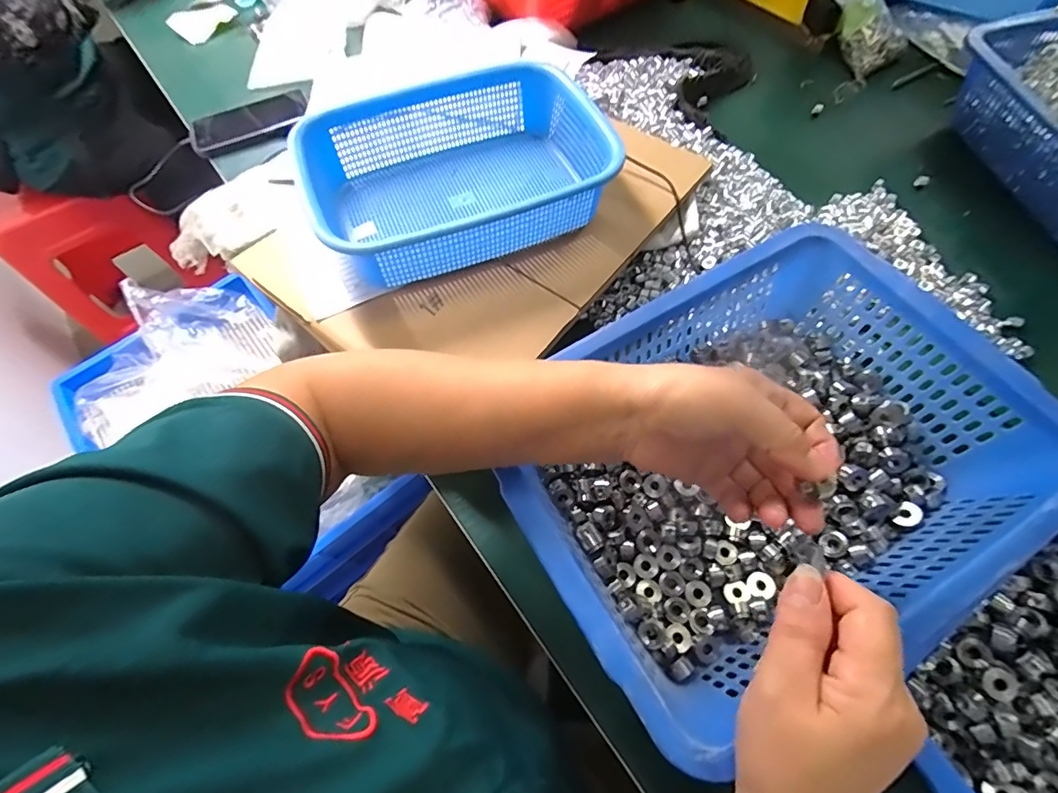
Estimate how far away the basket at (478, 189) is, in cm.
49.0
